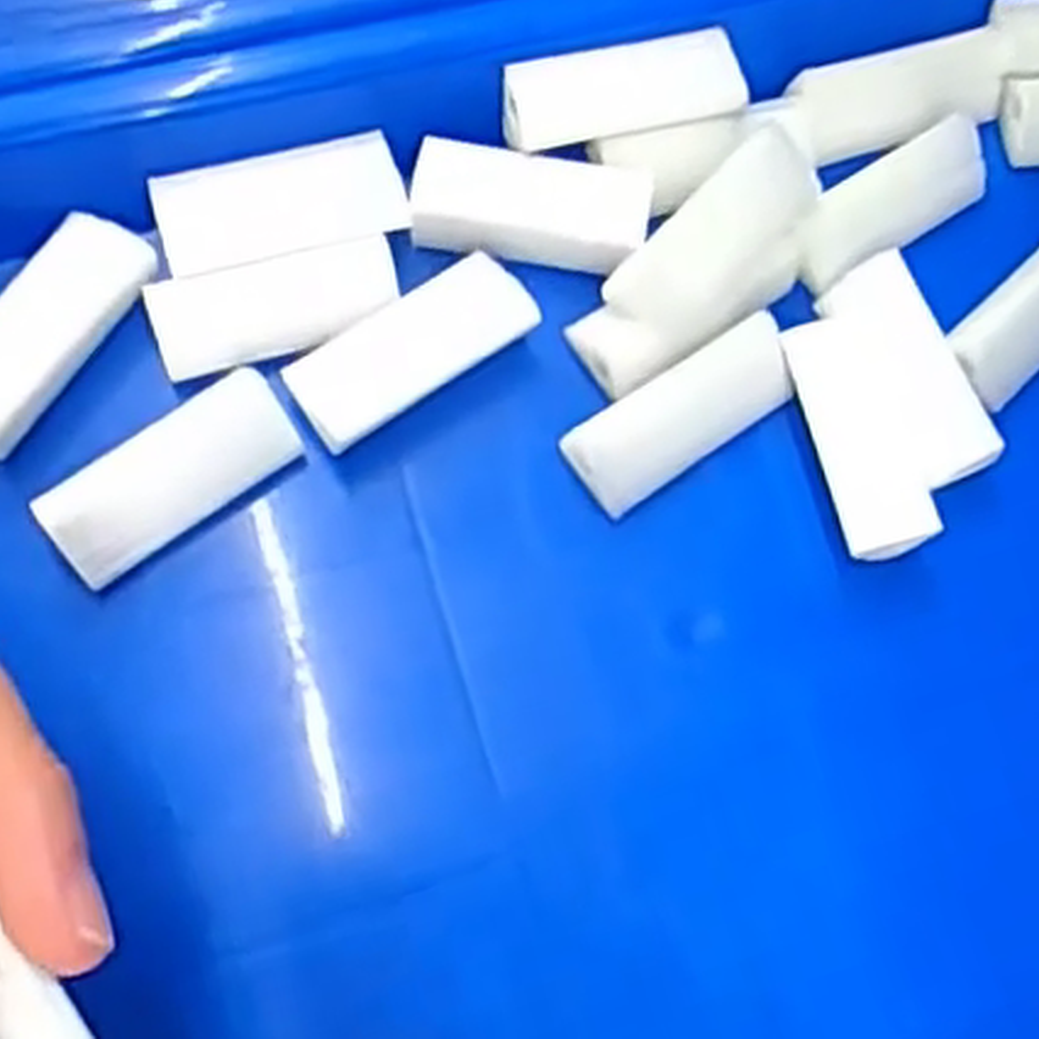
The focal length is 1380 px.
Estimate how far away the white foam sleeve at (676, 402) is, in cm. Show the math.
Endpoints: (580, 481), (780, 341)
Real size: about 4.6 cm
Size in pixels = sqrt((780 - 580)^2 + (481 - 341)^2) = 244 px
Distance = focal length * real size / size in pixels = 1380 * 4.6 / 244 = 26.0 cm
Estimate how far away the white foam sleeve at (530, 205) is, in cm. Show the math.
Endpoints: (409, 190), (647, 231)
Real size: about 4.7 cm
Size in pixels = sqrt((647 - 409)^2 + (231 - 190)^2) = 242 px
Distance = focal length * real size / size in pixels = 1380 * 4.7 / 242 = 26.8 cm
